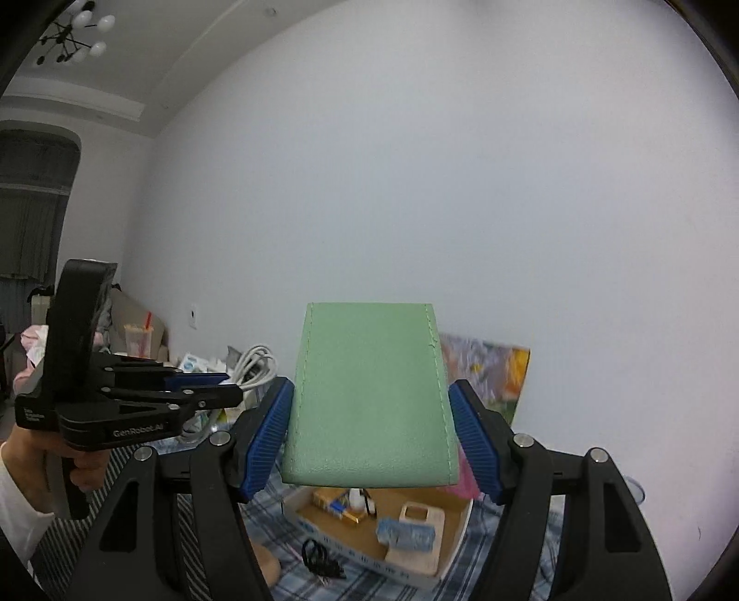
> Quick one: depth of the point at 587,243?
Roughly 39.4 centimetres.
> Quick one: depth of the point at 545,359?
Roughly 43.0 centimetres.
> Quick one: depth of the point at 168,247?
Roughly 123.6 centimetres.
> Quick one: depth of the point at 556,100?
Roughly 39.5 centimetres.
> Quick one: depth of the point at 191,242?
Roughly 107.4 centimetres.
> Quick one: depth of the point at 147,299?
Roughly 139.6 centimetres.
